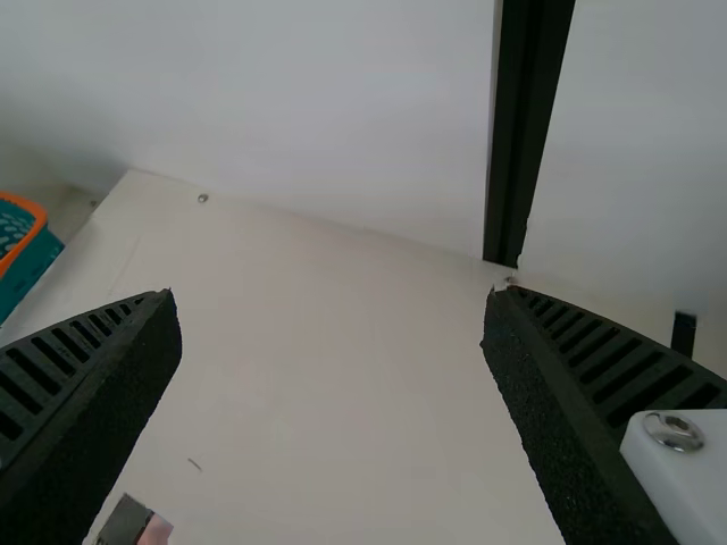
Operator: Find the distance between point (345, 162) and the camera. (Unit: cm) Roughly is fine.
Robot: 46 cm
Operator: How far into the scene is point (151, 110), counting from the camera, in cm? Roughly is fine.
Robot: 53 cm
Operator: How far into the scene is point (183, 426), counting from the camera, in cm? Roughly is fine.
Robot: 48 cm
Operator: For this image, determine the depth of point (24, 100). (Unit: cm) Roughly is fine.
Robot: 66 cm
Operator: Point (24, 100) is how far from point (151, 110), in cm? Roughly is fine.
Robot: 30 cm
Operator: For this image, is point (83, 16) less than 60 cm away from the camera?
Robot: yep
